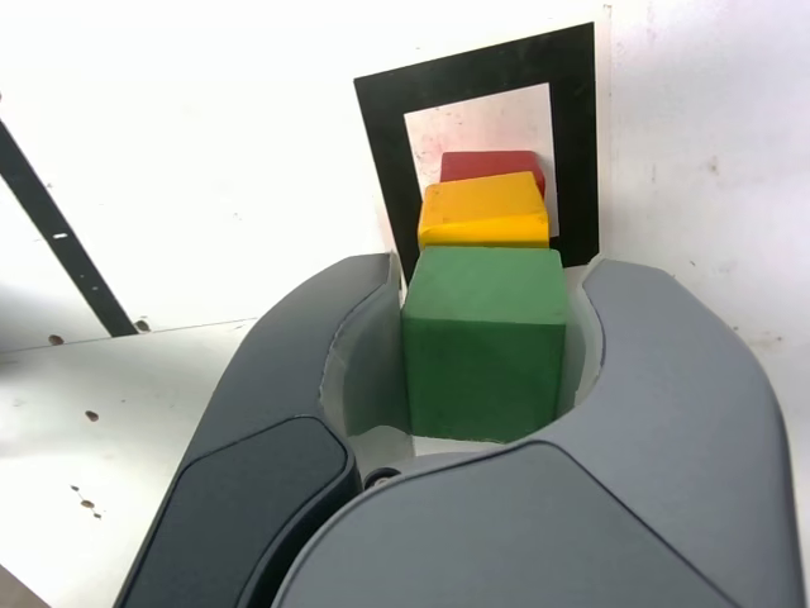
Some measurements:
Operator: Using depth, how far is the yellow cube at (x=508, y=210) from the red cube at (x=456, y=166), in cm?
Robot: about 6.8 centimeters
